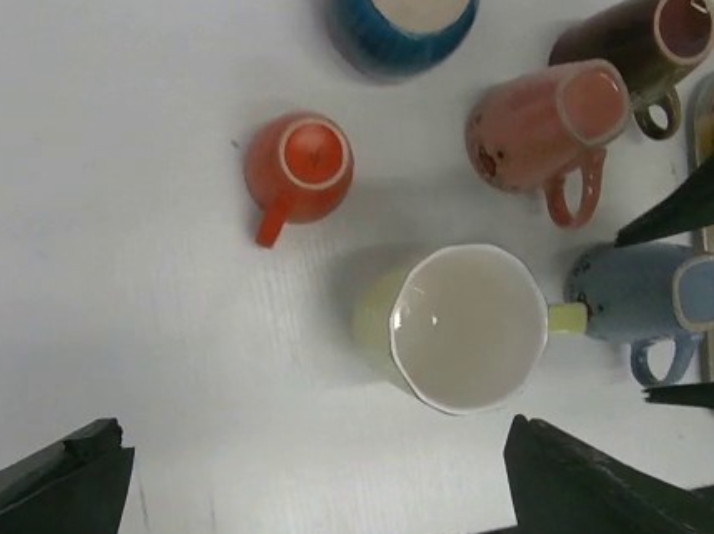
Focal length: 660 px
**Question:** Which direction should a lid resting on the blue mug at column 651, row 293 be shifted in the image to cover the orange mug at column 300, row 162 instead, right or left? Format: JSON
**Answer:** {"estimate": "left"}

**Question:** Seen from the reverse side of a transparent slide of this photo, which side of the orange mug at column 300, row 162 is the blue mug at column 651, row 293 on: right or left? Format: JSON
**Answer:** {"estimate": "left"}

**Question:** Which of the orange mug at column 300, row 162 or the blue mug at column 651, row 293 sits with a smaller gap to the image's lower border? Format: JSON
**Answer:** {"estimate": "the blue mug"}

